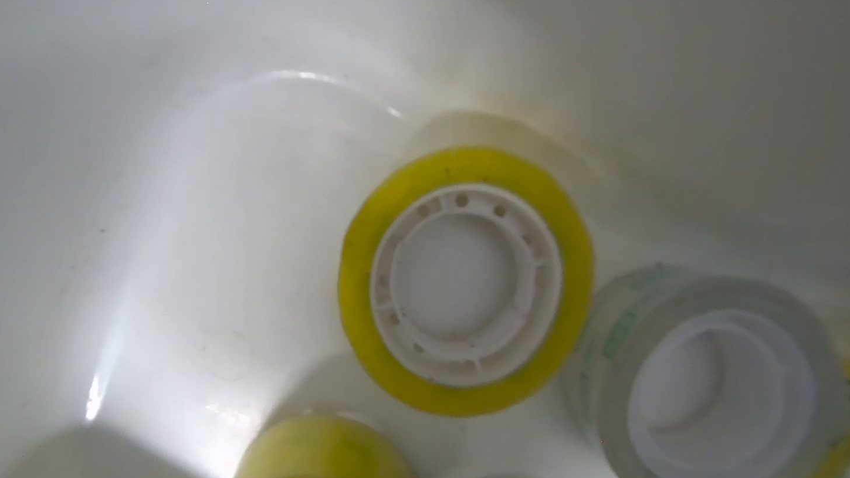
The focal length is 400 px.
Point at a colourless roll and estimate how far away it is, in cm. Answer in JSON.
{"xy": [703, 379], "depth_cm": 9.1}
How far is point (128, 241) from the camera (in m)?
0.085
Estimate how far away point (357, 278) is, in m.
0.072
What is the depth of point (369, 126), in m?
0.081
